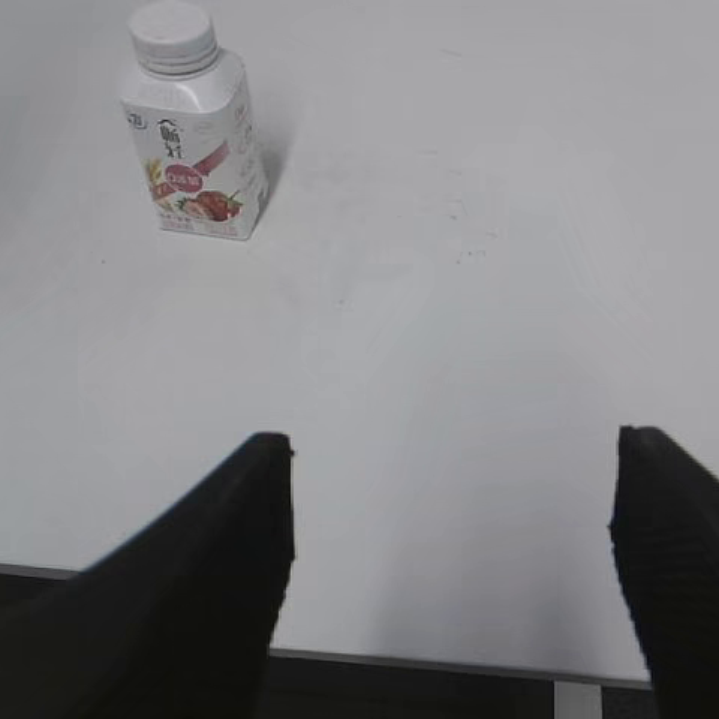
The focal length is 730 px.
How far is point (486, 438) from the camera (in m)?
0.390
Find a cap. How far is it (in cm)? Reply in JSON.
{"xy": [171, 33], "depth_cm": 35.9}
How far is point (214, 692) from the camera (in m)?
0.084
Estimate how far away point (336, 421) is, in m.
0.390
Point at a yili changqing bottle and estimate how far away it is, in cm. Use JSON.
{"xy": [196, 143], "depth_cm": 38.9}
